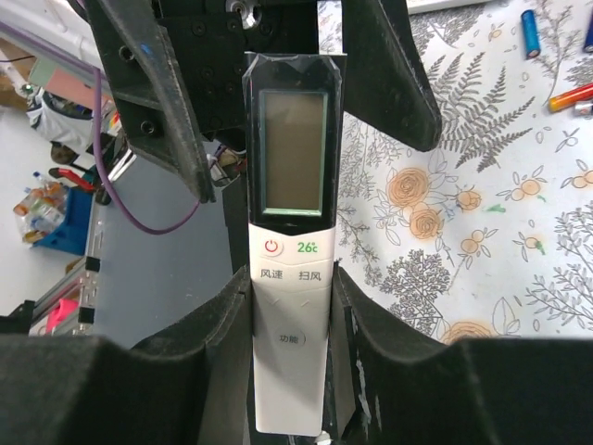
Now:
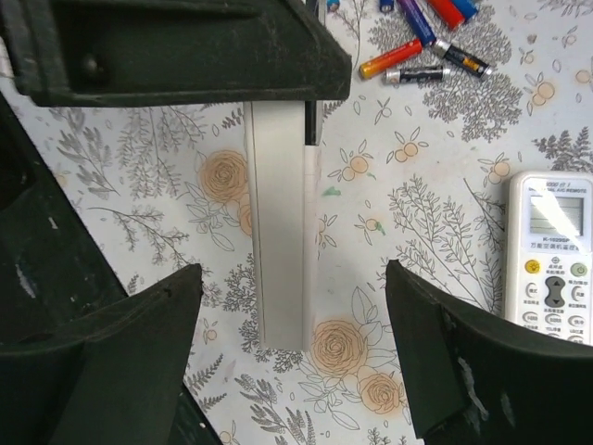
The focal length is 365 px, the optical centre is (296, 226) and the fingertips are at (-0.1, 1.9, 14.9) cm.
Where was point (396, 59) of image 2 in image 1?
[588, 93]
